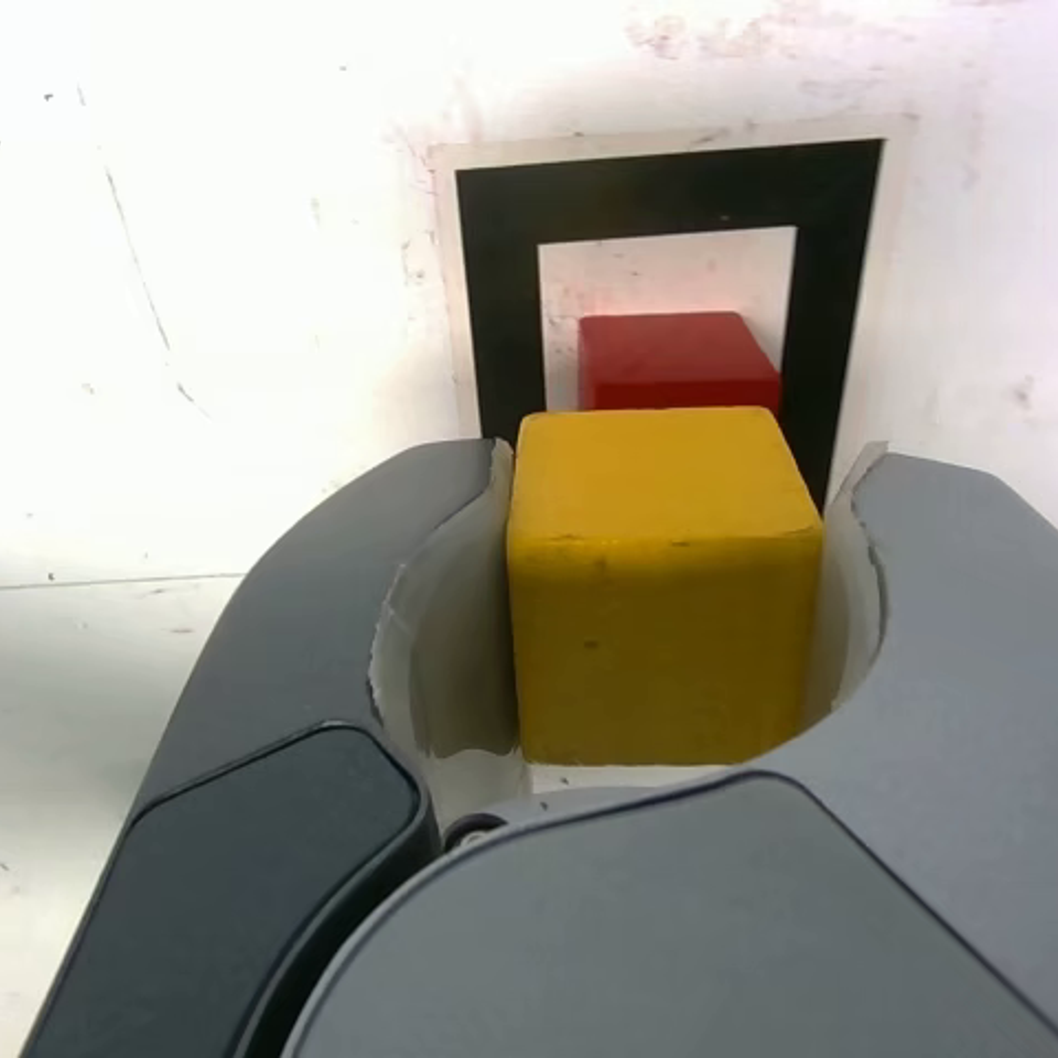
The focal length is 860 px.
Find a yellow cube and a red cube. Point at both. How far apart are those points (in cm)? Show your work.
Yellow cube: pixel (638, 677), depth ~ 11.2 cm
Red cube: pixel (682, 358), depth ~ 19.5 cm
Difference across the image ~ 6.2 cm
Depth difference = 19.5 - 11.2 = 8.3 cm
Total distance = sqrt(difference across the image**2 + depth difference**2) = sqrt(6.2**2 + 8.3**2) = 10.4 cm
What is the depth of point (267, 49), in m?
0.18
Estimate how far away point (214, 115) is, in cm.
18.9
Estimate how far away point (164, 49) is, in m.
0.18
